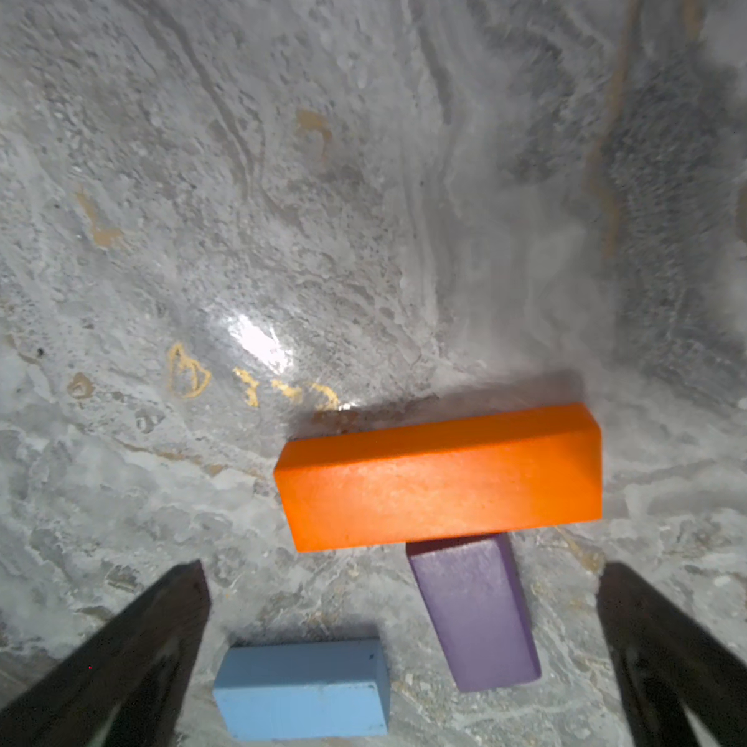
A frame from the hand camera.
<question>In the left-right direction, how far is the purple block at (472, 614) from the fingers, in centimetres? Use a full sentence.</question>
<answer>Taken left-right from the claw, the purple block at (472, 614) is located 2.3 cm right.</answer>
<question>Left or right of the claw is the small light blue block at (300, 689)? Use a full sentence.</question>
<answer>To grasp the small light blue block at (300, 689), the jaws have to slide left.</answer>
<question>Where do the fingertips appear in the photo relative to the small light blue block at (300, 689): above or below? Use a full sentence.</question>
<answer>The fingertips appear above the small light blue block at (300, 689) in the photo.</answer>
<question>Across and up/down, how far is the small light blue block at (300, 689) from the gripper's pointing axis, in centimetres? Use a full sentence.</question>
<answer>The alignment correction needed for the small light blue block at (300, 689) in the tool frame is 3.6 cm left and 8.2 cm down.</answer>
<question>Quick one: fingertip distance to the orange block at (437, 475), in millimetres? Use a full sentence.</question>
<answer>From the fingertips, the distance to the orange block at (437, 475) comes to 30 mm.</answer>
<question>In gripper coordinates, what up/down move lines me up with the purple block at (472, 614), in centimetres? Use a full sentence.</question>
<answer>In the tool frame, the vertical correction needed to align with the purple block at (472, 614) is 4.2 cm down.</answer>
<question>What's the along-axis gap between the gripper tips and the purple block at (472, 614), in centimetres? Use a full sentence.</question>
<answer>In the gripper's forward direction, the gap from the tips to the purple block at (472, 614) measures 2.2 cm.</answer>
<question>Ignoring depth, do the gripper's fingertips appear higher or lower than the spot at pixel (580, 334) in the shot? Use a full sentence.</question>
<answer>The gripper's fingertips are lower in the shot.</answer>
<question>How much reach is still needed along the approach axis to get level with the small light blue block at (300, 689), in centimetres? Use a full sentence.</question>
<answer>Measured along the approach axis, the fingertips are short of the small light blue block at (300, 689) by 2.2 cm.</answer>
